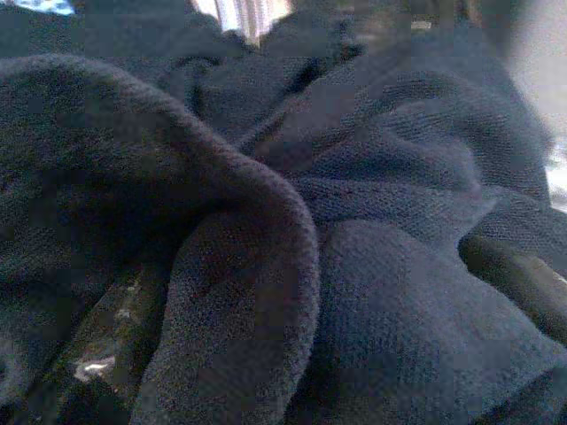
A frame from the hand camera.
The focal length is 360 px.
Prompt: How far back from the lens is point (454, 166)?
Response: It's 7.8 cm away.

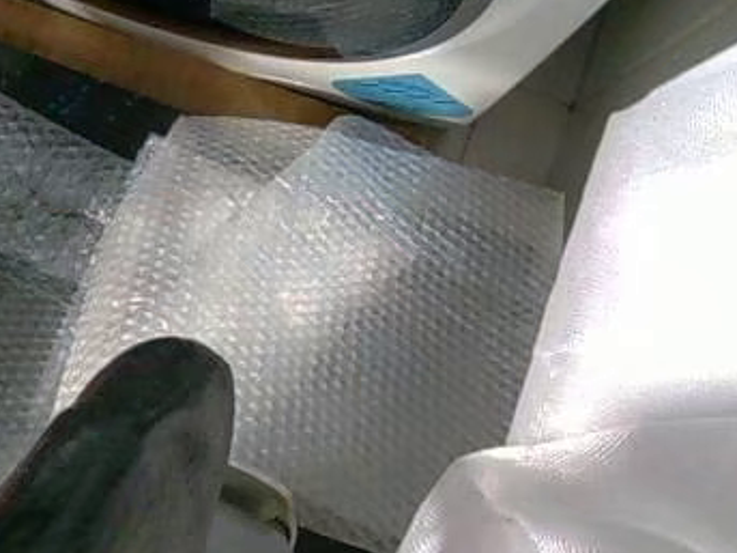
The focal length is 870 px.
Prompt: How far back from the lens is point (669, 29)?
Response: It's 62.8 cm away.

